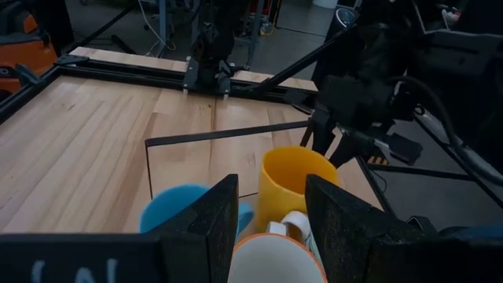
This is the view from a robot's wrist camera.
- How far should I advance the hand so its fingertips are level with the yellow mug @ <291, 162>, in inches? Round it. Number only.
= 9
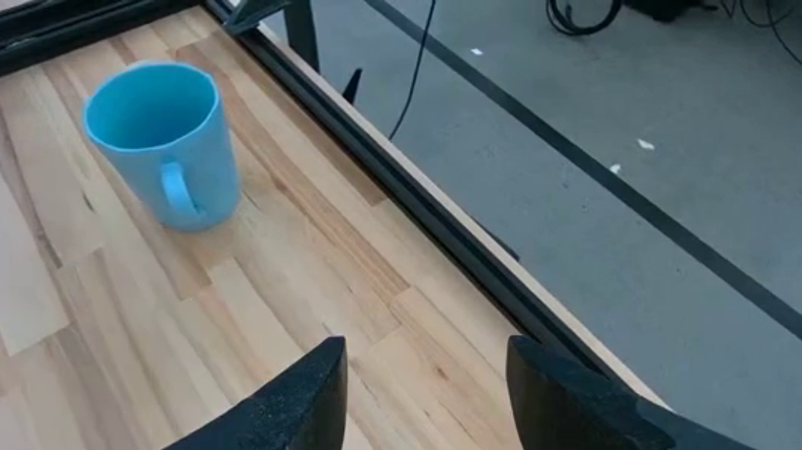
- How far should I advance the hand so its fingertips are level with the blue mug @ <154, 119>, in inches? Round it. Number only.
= 11
